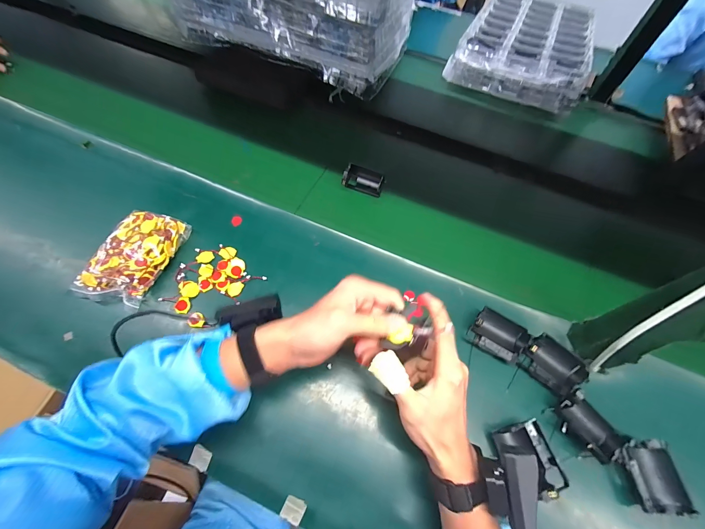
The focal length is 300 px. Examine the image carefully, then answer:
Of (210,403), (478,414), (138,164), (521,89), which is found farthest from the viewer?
(521,89)

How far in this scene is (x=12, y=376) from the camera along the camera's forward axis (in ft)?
1.83

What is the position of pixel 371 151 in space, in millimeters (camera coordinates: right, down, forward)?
(50, -292, 781)

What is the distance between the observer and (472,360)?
0.42 meters

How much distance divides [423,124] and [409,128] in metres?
0.10

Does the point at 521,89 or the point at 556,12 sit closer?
the point at 521,89

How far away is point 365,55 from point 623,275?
0.68 m

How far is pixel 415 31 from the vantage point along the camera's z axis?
1.04 m

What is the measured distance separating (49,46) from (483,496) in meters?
1.73

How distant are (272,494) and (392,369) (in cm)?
21.0

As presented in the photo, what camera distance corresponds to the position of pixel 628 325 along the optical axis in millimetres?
345

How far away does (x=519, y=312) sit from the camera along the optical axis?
447 mm

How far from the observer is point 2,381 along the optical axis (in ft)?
1.80

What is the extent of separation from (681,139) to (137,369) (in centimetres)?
101.6

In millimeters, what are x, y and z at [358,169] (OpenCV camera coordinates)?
(11, -173, 550)

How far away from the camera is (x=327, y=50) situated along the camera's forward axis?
2.083 feet

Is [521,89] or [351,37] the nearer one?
[351,37]

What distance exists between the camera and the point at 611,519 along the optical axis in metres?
0.35

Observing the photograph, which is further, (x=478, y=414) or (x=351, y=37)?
(x=351, y=37)

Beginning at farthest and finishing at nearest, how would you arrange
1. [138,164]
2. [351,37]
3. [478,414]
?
[351,37] → [138,164] → [478,414]

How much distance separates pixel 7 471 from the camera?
0.766 feet

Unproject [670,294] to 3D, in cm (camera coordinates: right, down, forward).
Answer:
(31.8, 3.0, 30.3)

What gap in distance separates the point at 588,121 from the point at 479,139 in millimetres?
248
